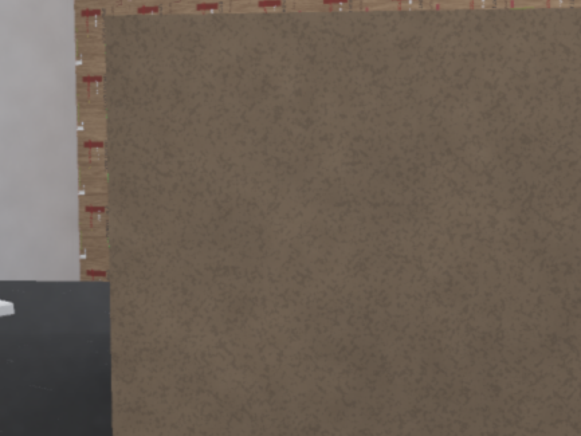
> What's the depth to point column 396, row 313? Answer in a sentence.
The camera's distance to point column 396, row 313 comes out to 32 cm.
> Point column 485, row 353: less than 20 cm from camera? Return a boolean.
false
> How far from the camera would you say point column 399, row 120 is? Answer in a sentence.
Along the camera's viewing axis, point column 399, row 120 is 32 cm out.
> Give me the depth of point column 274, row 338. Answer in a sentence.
Point column 274, row 338 has a depth from the camera of 34 cm.
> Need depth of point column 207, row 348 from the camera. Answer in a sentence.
Measured from the camera, point column 207, row 348 is 35 cm away.
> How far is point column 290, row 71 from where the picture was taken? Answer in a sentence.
The range from the camera to point column 290, row 71 is 33 cm.
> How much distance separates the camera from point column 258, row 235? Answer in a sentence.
Looking through the camera, point column 258, row 235 is about 34 cm away.
